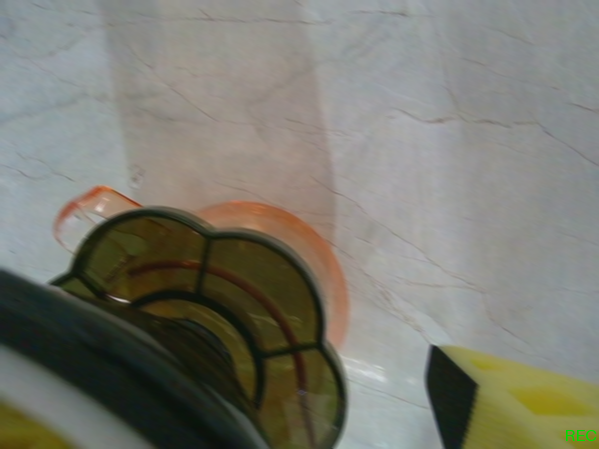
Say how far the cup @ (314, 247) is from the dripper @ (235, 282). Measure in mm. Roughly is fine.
approximately 93 mm
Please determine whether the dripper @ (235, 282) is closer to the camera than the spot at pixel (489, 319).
yes
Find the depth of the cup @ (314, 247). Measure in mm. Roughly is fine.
approximately 191 mm
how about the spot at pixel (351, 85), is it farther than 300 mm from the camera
no
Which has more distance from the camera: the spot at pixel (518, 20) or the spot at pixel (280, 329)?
the spot at pixel (518, 20)
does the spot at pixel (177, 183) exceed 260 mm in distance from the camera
no
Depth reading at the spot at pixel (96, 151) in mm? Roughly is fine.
approximately 199 mm
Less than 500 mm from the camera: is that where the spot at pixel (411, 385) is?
yes
